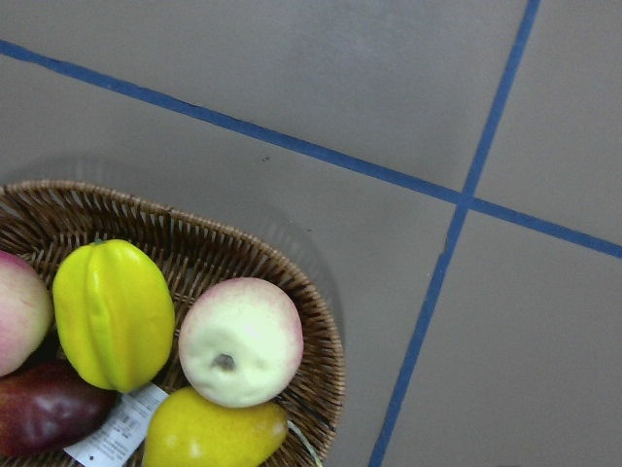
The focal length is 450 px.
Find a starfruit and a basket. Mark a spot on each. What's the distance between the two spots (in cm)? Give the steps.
Starfruit: pixel (111, 296), depth ~ 27.5 cm
Basket: pixel (51, 218), depth ~ 31.9 cm
Difference in the image plane ~ 7.9 cm
Depth difference = 31.9 - 27.5 = 4.4 cm
Straight-line distance = sqrt(difference in the image plane**2 + depth difference**2) = sqrt(7.9**2 + 4.4**2) = 9.0 cm
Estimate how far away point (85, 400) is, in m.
0.29
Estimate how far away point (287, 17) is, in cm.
34.4
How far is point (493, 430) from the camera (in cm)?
36.7
